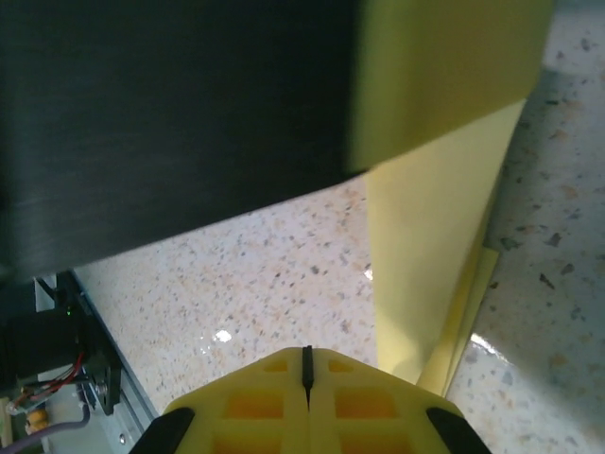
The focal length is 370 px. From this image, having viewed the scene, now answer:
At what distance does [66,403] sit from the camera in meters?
0.502

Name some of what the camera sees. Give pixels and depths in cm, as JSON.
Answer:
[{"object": "paper", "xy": [425, 265], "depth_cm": 10.9}]

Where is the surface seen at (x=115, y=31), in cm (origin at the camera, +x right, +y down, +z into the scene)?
(-1.6, -1.6, 3.0)

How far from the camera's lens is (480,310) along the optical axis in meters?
0.101

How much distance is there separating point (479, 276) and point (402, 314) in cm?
2.8

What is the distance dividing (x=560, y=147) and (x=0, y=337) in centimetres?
44.9

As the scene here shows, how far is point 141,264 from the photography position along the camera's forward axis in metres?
0.276

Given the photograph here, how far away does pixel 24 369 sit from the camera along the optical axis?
0.351 meters

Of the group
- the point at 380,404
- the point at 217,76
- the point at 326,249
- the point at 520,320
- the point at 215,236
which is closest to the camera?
the point at 217,76

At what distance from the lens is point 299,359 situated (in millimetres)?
82

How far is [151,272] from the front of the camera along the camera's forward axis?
0.264 m

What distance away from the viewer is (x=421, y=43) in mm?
33

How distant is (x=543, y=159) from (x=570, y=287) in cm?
3.1

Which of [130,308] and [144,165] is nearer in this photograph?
[144,165]

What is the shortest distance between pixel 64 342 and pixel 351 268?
367mm

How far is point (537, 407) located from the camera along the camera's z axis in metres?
0.093

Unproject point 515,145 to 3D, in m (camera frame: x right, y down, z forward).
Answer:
(0.052, -0.021, 0.090)

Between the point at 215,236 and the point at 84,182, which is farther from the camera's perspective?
the point at 215,236
